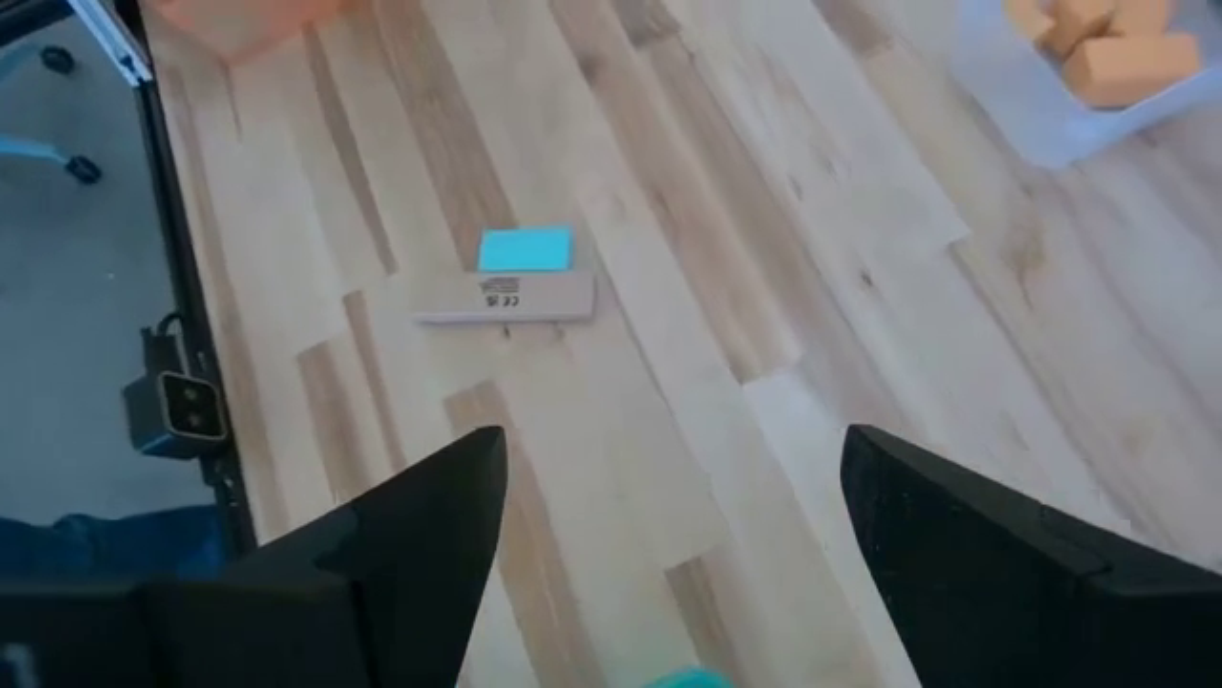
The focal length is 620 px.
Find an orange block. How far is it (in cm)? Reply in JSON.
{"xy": [1117, 73], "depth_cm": 37.4}
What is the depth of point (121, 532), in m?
1.096
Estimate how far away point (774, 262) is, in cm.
40.2
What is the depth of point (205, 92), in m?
0.516
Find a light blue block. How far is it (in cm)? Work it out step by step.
Location: (531, 249)
Opposite edges: (479, 250), (569, 248)
Size in the image = sqrt((569 - 479)**2 + (250 - 248)**2) = 90 px
True size ~ 6.2 cm
Depth = focal length * true size / size in the image = 620 * 6.2 / 90 = 42.7 cm
